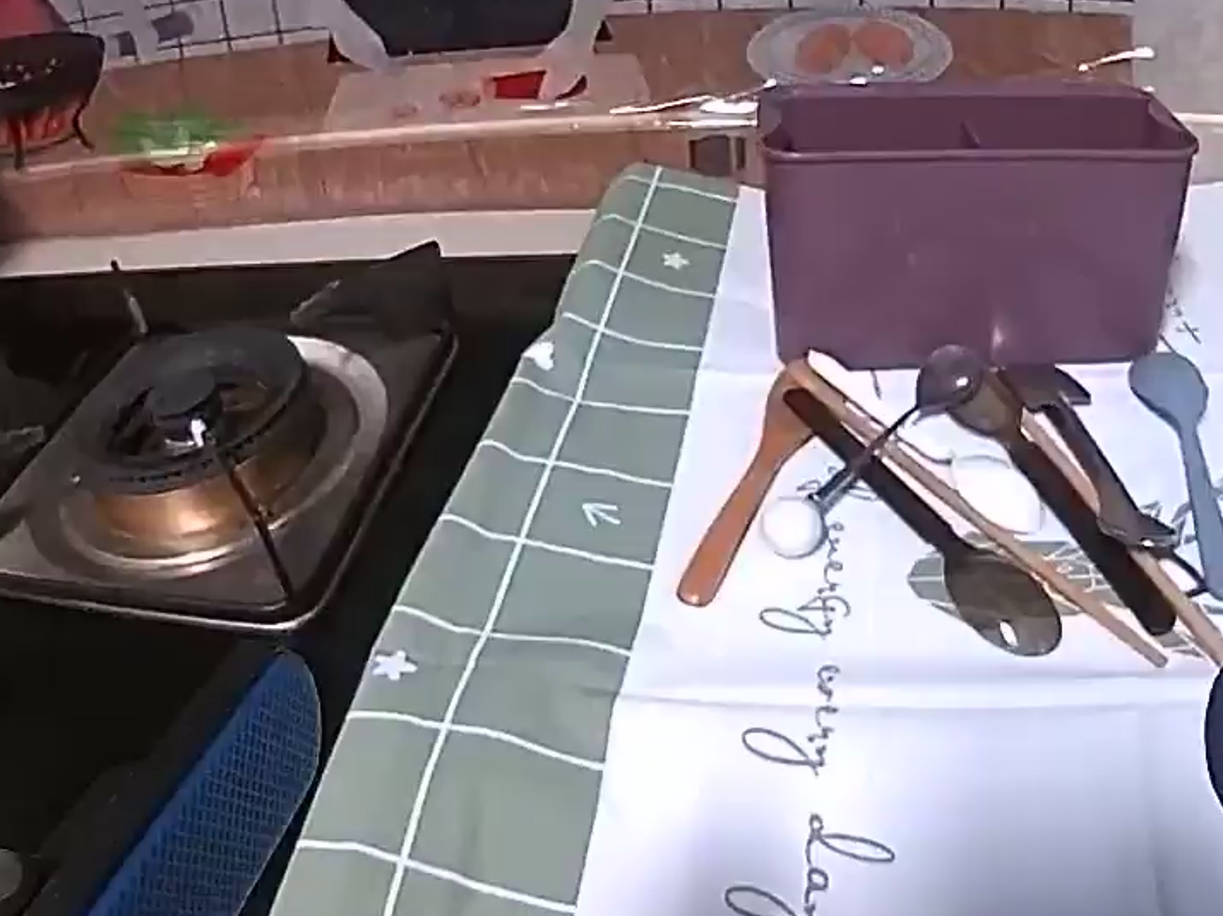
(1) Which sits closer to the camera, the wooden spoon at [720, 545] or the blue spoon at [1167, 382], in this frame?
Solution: the wooden spoon
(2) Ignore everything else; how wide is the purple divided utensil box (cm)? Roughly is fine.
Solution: ~18 cm
